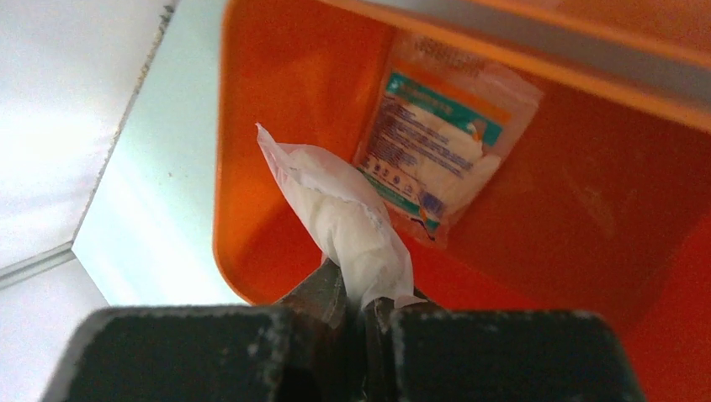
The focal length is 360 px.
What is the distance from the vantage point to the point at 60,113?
14.38 inches

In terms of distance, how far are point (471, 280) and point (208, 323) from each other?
9.47 inches

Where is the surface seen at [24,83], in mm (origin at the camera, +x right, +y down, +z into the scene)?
(-282, -100, 309)

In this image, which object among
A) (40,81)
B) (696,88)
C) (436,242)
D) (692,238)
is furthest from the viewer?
(40,81)

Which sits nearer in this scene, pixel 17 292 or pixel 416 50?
pixel 416 50

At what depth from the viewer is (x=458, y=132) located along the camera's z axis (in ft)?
0.745

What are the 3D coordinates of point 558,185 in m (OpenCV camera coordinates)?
(0.118, -0.009, 0.209)

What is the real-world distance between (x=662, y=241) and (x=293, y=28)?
0.219m

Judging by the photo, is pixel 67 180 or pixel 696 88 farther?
pixel 67 180

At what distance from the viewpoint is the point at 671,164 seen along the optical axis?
0.583ft

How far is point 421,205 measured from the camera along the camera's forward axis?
0.807ft

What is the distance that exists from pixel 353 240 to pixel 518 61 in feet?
0.215

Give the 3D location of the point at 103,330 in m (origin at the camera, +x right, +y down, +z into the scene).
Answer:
(-0.023, 0.012, 0.033)

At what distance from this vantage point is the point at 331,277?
9.8cm

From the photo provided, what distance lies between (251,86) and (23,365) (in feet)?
2.642

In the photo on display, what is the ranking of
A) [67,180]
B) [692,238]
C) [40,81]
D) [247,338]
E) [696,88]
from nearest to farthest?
[247,338] → [696,88] → [692,238] → [40,81] → [67,180]

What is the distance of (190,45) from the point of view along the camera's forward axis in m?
0.332

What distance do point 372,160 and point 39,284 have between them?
79.4 cm

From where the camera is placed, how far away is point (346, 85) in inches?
8.66

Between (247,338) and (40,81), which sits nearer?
(247,338)

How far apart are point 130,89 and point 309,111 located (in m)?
0.300

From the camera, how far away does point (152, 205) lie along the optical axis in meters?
0.475

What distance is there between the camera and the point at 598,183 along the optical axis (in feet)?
0.648
